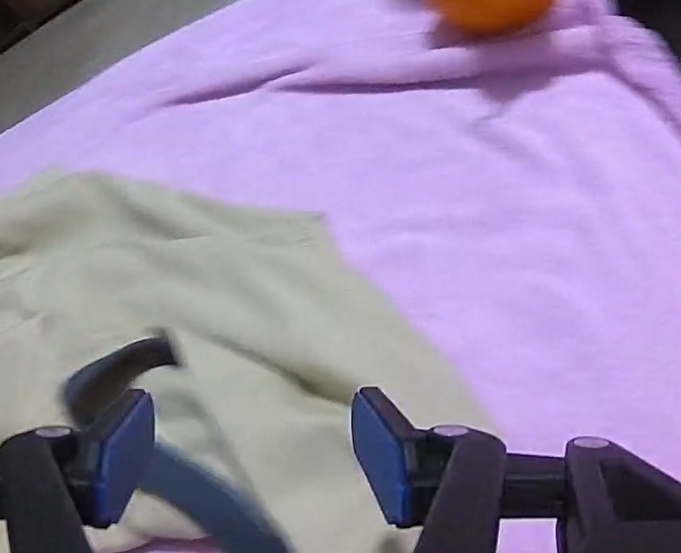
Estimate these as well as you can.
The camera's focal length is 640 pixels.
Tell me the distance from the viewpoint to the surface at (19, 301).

About 37.6 centimeters.

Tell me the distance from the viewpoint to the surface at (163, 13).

About 163.7 centimeters.

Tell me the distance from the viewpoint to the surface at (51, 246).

About 44.2 centimeters.

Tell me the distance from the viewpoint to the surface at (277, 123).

About 41.2 centimeters.

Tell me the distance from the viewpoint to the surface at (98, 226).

About 43.6 centimeters.

